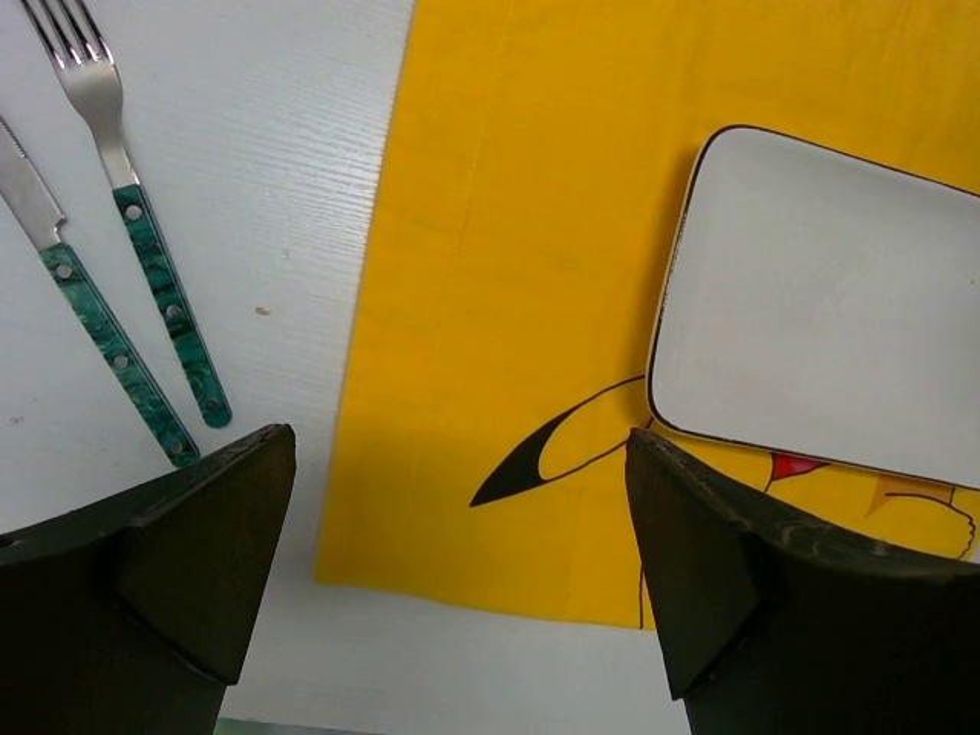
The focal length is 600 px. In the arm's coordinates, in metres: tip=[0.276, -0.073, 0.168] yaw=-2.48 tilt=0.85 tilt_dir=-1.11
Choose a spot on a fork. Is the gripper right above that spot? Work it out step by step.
Fork: pixel (83, 62)
Going straight down, the gripper lands at: (402, 390)
Gap right in the image ≈ -0.140 m
Gap up in the image ≈ 0.149 m
Image right, in the arm's axes = (cos(yaw), sin(yaw)) = (cos(-2.48), sin(-2.48)) = (-0.789, -0.614)
Image up, in the arm's axes = (-sin(yaw), cos(yaw)) = (0.614, -0.789)
Move = gap right × image right + gap up × image up = -0.140 × (-0.789, -0.614) + 0.149 × (0.614, -0.789) = (0.202, -0.032) m
Target = tip + move = (0.276, -0.073) + (0.202, -0.032) = (0.478, -0.105) m
Distance to move = √(0.202² + (-0.032)²) = 0.205 m
Lined up (within 0.02 m)? 0.205 ≥ 0.02, so no
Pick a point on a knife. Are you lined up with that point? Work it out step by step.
Knife: pixel (39, 215)
Going straight down, the gripper lands at: (402, 390)
Gap right in the image ≈ -0.161 m
Gap up in the image ≈ 0.083 m
Image right, in the arm's axes = (cos(yaw), sin(yaw)) = (cos(-2.48), sin(-2.48)) = (-0.789, -0.614)
Image up, in the arm's axes = (-sin(yaw), cos(yaw)) = (0.614, -0.789)
Move = gap right × image right + gap up × image up = -0.161 × (-0.789, -0.614) + 0.083 × (0.614, -0.789) = (0.178, 0.033) m
Target = tip + move = (0.276, -0.073) + (0.178, 0.033) = (0.454, -0.040) m
Distance to move = √(0.178² + 0.033²) = 0.181 m
Lined up (within 0.02 m)? 0.181 ≥ 0.02, so no
